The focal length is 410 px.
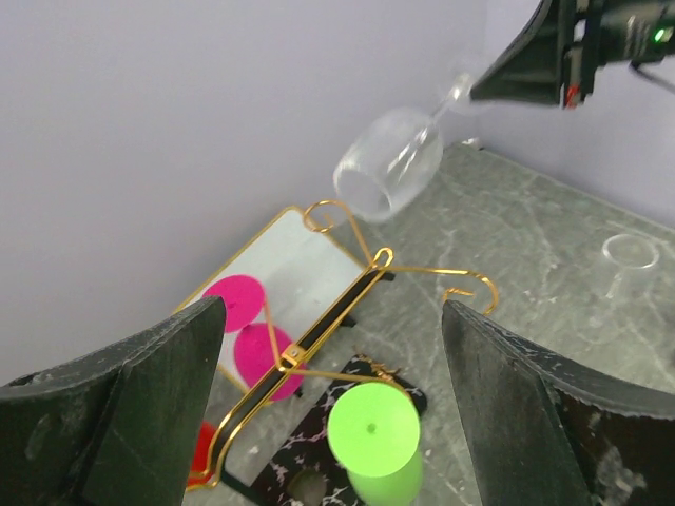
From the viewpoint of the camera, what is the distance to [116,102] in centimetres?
51.6

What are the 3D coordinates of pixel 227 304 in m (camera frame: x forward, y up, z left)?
(0.443, -0.052, 0.117)

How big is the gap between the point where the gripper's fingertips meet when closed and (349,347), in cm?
57.6

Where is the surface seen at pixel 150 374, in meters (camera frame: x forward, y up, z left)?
(0.093, -0.027, 0.042)

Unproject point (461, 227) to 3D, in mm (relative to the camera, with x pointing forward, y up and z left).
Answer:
(833, 58, -252)

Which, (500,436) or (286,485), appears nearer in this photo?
(500,436)

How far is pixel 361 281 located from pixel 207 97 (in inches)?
14.04

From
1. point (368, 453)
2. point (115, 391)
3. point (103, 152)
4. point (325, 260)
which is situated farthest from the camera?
point (325, 260)

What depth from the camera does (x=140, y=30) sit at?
49.4 centimetres

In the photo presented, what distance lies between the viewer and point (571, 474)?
0.220 ft

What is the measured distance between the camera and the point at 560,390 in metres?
0.07

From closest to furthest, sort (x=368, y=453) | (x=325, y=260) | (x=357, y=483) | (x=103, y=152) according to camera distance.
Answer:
1. (x=368, y=453)
2. (x=357, y=483)
3. (x=103, y=152)
4. (x=325, y=260)

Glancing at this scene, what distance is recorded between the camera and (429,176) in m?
0.35

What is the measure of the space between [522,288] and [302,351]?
0.48 metres

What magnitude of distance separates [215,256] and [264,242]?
3.70 inches

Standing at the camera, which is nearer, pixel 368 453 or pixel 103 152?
pixel 368 453

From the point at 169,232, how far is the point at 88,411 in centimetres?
63.2

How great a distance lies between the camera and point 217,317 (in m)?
0.14

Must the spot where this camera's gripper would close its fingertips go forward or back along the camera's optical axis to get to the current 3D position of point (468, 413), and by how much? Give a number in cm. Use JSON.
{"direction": "back", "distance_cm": 2.9}

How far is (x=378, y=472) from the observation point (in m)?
0.32

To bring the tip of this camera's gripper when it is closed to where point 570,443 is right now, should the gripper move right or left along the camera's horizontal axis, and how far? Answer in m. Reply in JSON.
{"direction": "right", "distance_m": 0.037}

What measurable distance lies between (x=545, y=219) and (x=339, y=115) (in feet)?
1.47

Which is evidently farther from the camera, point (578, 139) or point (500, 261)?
point (578, 139)

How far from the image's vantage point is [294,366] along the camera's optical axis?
391 mm

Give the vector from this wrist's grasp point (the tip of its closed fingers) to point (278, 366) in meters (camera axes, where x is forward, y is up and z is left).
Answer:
(0.241, -0.086, 0.055)

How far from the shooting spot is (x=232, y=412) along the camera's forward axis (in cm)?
37.2

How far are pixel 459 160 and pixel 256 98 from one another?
1.737 ft
